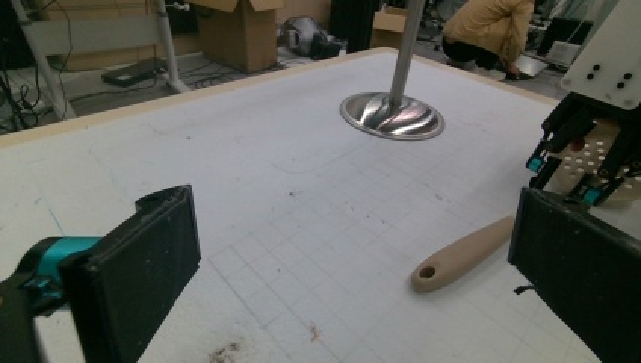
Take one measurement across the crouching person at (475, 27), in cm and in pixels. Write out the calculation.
Actual span: about 58.7 cm
Opposite edges: (448, 21), (525, 40)
Span in pixels = sqrt((525 - 448)^2 + (40 - 21)^2) = 79 px
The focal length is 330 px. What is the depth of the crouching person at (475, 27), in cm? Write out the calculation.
Distance = focal length * actual span / span in pixels = 330 * 58.7 / 79 = 245.2 cm
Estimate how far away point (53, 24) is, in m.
1.530
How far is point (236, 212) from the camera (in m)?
0.290
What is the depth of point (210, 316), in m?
0.209
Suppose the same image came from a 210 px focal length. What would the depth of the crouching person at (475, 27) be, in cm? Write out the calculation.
Distance = focal length * actual span / span in pixels = 210 * 58.7 / 79 = 156.0 cm
